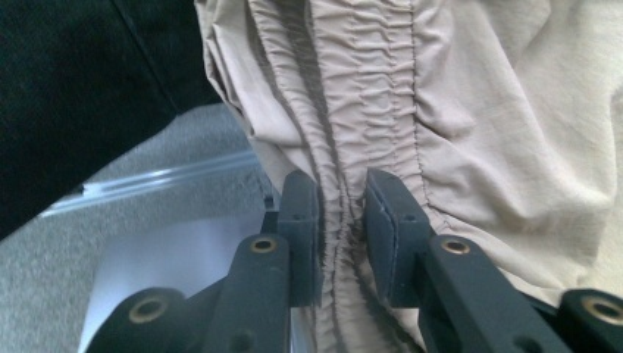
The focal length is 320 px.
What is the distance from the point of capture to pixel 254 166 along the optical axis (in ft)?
3.693

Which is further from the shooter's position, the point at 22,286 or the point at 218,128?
the point at 218,128

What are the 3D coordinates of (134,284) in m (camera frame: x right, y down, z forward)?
(-0.106, 0.065, 0.191)

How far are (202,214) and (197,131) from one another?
379 millimetres

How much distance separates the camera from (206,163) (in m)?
1.136

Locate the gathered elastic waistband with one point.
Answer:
[368, 111]

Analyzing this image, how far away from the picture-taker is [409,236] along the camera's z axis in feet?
0.244

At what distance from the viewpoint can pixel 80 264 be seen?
3.053 ft

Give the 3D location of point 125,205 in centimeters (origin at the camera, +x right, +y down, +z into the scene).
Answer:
(-61.0, 9.2, 104.9)

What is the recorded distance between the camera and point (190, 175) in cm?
110.9

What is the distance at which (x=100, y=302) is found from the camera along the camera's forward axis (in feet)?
0.604

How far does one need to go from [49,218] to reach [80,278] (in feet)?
0.904

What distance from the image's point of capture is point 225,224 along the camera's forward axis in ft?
0.703

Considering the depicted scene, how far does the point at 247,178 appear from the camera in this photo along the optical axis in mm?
1095

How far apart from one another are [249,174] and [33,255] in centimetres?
68.5

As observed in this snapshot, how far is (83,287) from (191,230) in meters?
0.917

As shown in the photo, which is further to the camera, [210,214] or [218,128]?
[218,128]

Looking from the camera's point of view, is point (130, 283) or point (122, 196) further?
point (122, 196)
